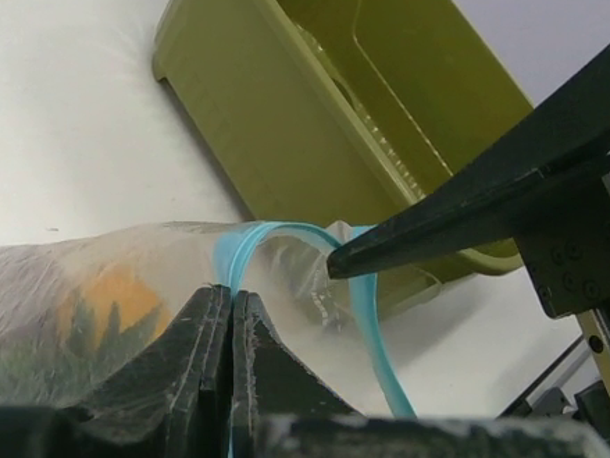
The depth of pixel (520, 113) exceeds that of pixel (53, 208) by 6.5 inches.
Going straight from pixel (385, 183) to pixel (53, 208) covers 9.3 inches.
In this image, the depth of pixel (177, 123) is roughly 21.2 inches.
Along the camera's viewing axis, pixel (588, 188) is 7.8 inches out.
